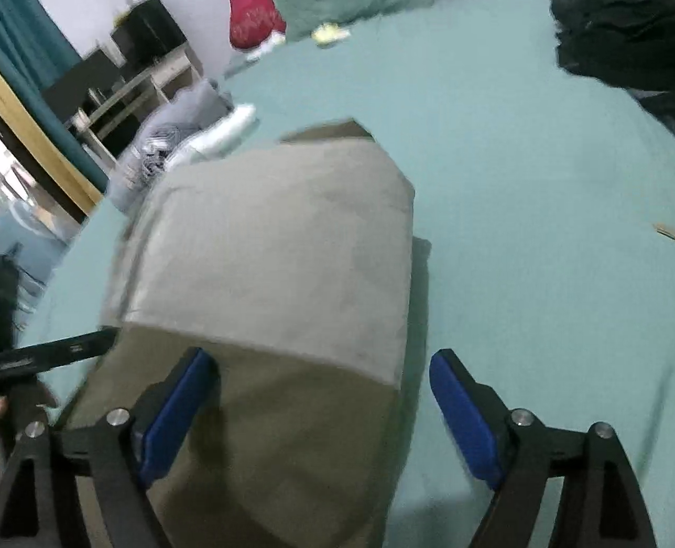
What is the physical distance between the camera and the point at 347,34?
77.7 centimetres

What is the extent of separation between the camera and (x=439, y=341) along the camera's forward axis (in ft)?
0.686

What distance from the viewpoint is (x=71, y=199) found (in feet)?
4.259

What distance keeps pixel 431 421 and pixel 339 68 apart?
70.9cm

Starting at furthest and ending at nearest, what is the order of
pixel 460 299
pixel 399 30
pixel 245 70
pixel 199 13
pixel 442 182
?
pixel 199 13, pixel 245 70, pixel 399 30, pixel 442 182, pixel 460 299

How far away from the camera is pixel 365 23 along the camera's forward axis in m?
0.848

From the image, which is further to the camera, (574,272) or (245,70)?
(245,70)

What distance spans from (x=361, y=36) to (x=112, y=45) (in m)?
2.030

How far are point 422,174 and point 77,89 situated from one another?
6.994ft

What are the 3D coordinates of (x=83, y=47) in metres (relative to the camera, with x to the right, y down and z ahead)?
(-1.756, -1.588, 1.262)

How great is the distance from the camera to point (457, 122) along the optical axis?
1.128ft

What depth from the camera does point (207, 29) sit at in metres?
1.536

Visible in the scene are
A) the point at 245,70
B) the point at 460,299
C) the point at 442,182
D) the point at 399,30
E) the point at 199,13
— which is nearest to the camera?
the point at 460,299

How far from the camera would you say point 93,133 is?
1.226 metres

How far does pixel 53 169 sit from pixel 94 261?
126.5cm

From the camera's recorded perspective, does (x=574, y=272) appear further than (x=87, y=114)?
No

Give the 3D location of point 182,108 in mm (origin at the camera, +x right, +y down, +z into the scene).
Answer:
(-287, -310, 489)

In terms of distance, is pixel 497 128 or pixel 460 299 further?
pixel 497 128

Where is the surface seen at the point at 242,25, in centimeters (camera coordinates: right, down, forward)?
(-43.6, -119.9, 115.2)

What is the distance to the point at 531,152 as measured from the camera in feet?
0.906

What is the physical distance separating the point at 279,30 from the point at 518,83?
4.167ft

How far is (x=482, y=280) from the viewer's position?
0.731 feet

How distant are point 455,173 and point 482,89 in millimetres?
200
